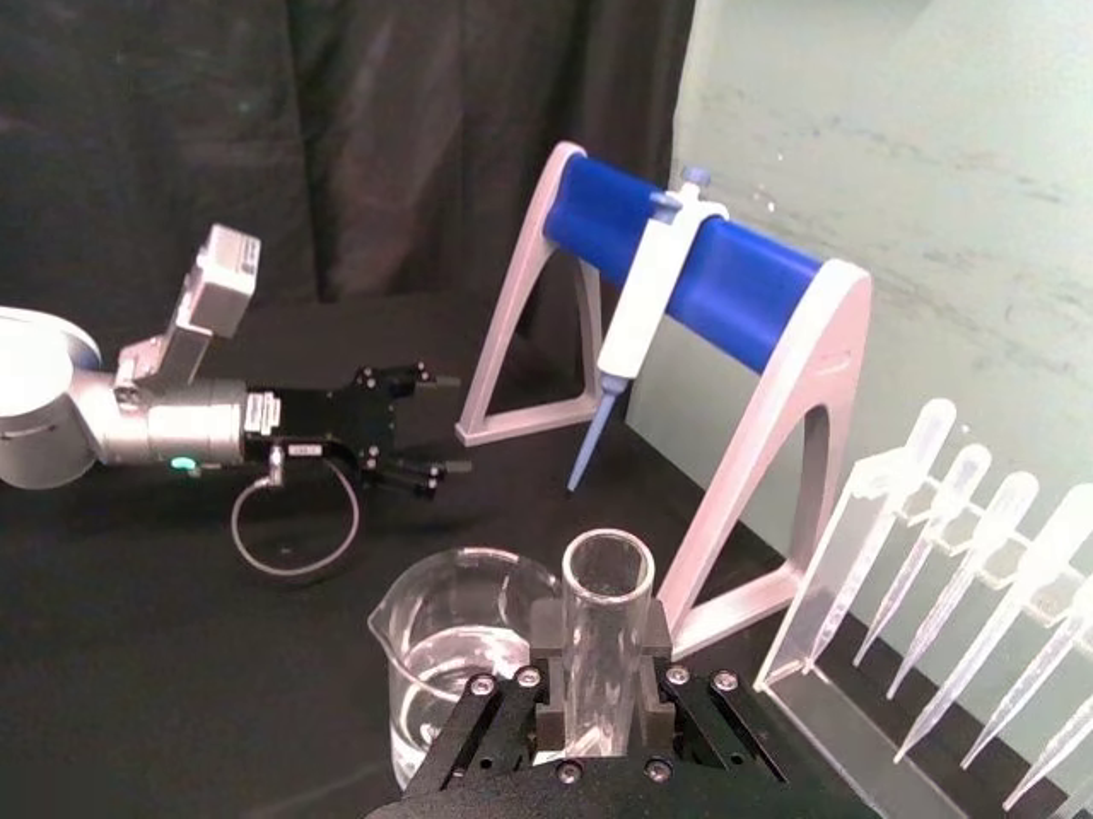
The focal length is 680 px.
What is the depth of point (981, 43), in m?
0.601
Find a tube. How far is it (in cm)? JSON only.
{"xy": [608, 570], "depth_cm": 14.7}
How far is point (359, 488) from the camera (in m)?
0.567
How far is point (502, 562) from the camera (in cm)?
36.1
